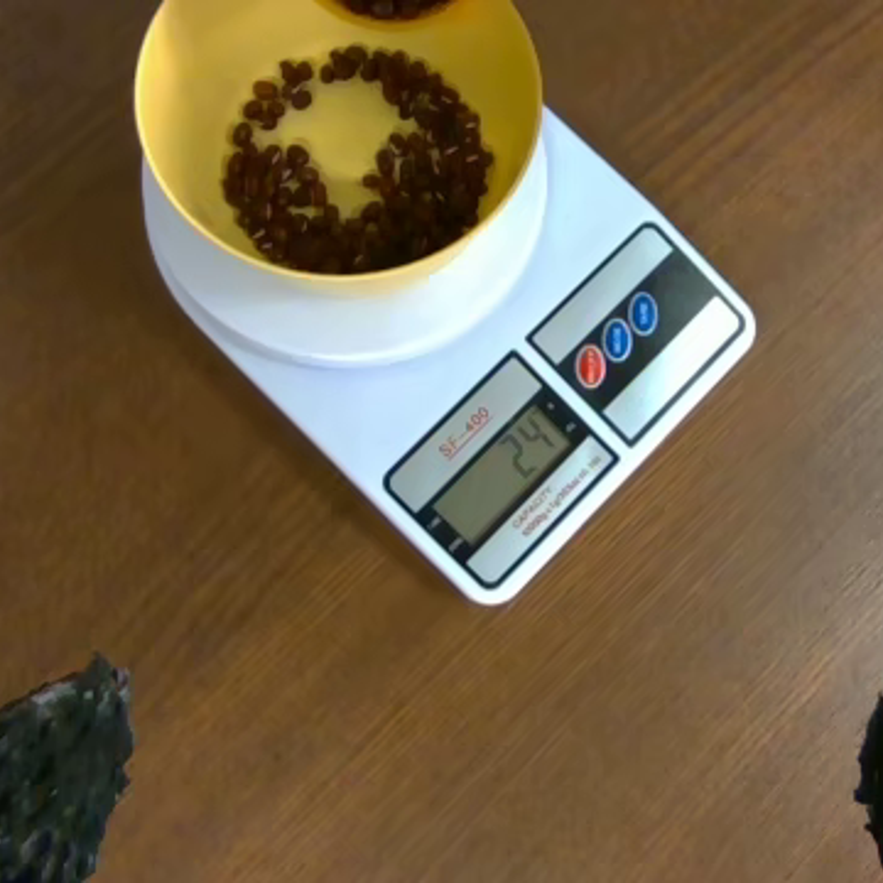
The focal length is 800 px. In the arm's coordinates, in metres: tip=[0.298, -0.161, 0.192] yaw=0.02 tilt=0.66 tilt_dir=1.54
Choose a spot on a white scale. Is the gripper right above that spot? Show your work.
White scale: pixel (489, 391)
Where the gripper would land: (483, 643)
Error right in the image ≈ 0.000 m
Error up in the image ≈ 0.089 m
Image right, in the arm's axes = (cos(yaw), sin(yaw)) = (cos(0.02), sin(0.02)) = (1.000, 0.020)
Image up, in the arm's axes = (-sin(yaw), cos(yaw)) = (-0.020, 1.000)
Move = error right * image right + error up * image up = 0.000 * (1.000, 0.020) + 0.089 * (-0.020, 1.000) = (-0.002, 0.089) m
Goal = tip + move = (0.298, -0.161) + (-0.002, 0.089) = (0.296, -0.072) m
Distance to move = sqrt((-0.002)^2 + 0.089^2) = 0.089 m
Lined up (within 0.02 m)? 0.089 >= 0.02, so no
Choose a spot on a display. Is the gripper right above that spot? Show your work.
Display: pixel (526, 452)
Where the gripper would land: (483, 643)
Error right in the image ≈ 0.013 m
Error up in the image ≈ 0.068 m
Image right, in the arm's axes = (cos(yaw), sin(yaw)) = (cos(0.02), sin(0.02)) = (1.000, 0.020)
Image up, in the arm's axes = (-sin(yaw), cos(yaw)) = (-0.020, 1.000)
Move = error right * image right + error up * image up = 0.013 * (1.000, 0.020) + 0.068 * (-0.020, 1.000) = (0.012, 0.068) m
Goal = tip + move = (0.298, -0.161) + (0.012, 0.068) = (0.310, -0.093) m
Distance to move = sqrt(0.012^2 + 0.068^2) = 0.069 m
Lined up (within 0.02 m)? 0.069 >= 0.02, so no
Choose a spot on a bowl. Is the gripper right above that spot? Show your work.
Bowl: pixel (217, 45)
Where the gripper would land: (483, 643)
Error right in the image ≈ -0.090 m
Error up in the image ≈ 0.190 m
Image right, in the arm's axes = (cos(yaw), sin(yaw)) = (cos(0.02), sin(0.02)) = (1.000, 0.020)
Image up, in the arm's axes = (-sin(yaw), cos(yaw)) = (-0.020, 1.000)
Move = error right * image right + error up * image up = -0.090 * (1.000, 0.020) + 0.190 * (-0.020, 1.000) = (-0.094, 0.188) m
Goal = tip + move = (0.298, -0.161) + (-0.094, 0.188) = (0.204, 0.027) m
Distance to move = sqrt((-0.094)^2 + 0.188^2) = 0.210 m
Lined up (within 0.02 m)? 0.210 >= 0.02, so no
